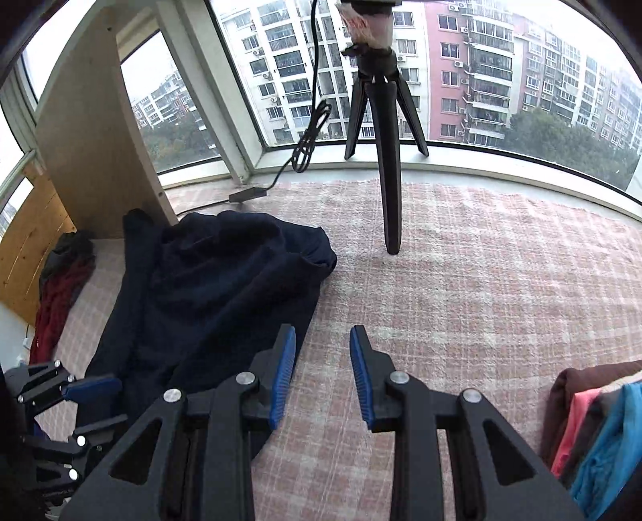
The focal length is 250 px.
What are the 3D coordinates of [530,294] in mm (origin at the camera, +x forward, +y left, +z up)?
(175, -206, -28)

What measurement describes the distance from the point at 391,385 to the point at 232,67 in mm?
397

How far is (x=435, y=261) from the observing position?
0.219 m

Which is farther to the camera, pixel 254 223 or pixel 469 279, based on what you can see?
pixel 254 223

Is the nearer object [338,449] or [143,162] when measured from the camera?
[338,449]

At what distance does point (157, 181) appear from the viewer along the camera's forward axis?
27.5 cm

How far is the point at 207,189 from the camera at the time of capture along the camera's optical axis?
378 mm

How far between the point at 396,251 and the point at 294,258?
9.9 cm

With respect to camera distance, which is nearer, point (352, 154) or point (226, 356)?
point (226, 356)

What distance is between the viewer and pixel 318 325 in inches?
8.32

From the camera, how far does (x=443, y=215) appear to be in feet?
0.812

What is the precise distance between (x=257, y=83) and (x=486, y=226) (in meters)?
0.361

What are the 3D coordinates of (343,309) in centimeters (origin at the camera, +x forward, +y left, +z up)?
(21.5, -2.1, -3.8)

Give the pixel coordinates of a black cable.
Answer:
[309,136]

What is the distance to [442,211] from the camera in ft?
0.823

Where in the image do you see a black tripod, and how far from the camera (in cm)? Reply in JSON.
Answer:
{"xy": [385, 132], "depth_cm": 16.6}

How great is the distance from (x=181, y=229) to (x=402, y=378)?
1.086 ft

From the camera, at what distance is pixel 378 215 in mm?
264

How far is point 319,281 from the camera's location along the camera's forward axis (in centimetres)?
22.0

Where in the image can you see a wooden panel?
(92,152)
